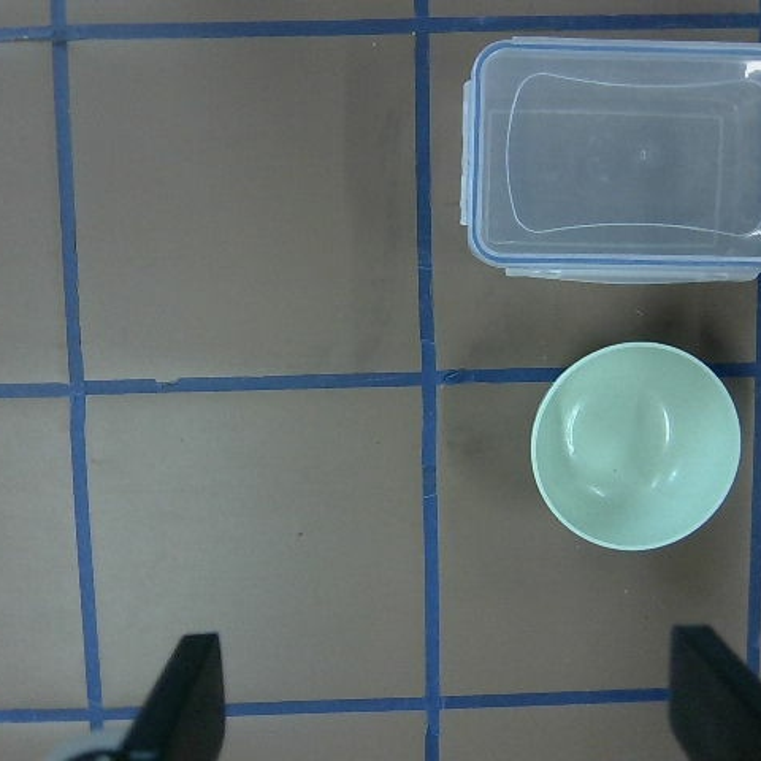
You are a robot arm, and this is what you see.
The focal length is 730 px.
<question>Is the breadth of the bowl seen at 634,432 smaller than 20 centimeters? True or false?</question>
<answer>True.</answer>
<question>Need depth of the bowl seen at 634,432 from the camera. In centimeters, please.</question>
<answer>About 52.0 centimeters.</answer>
